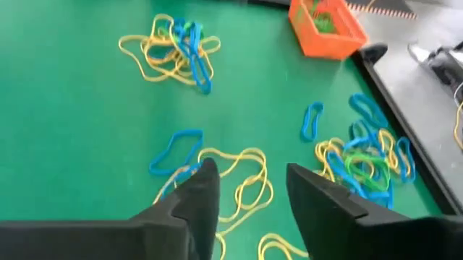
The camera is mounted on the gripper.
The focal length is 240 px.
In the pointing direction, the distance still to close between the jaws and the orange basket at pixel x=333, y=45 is 35.0 cm.
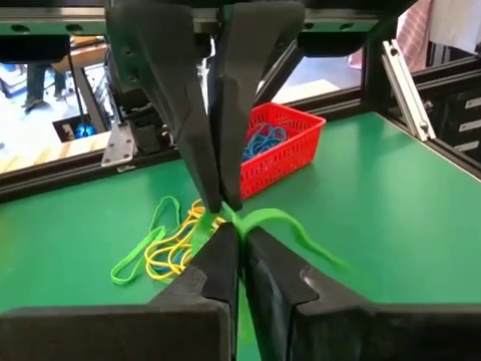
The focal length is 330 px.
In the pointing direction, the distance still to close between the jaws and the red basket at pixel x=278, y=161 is 27.4 cm.
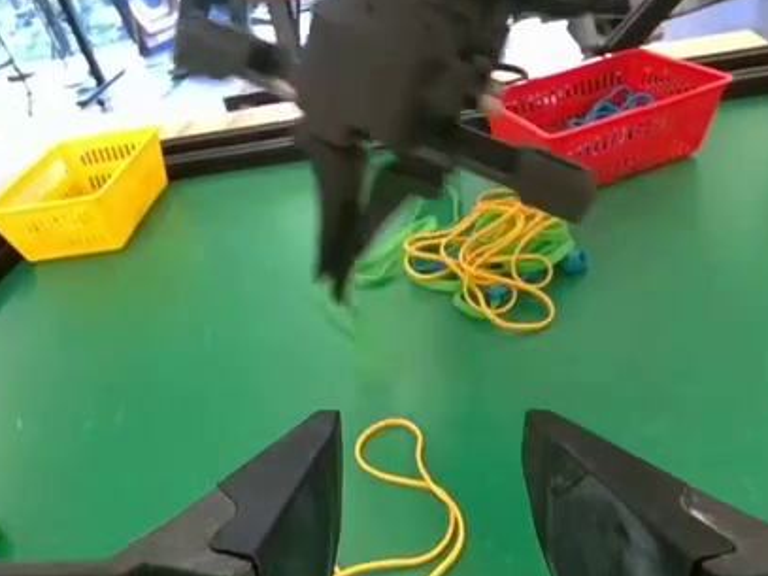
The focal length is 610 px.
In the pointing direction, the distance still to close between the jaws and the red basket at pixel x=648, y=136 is 36.2 cm.
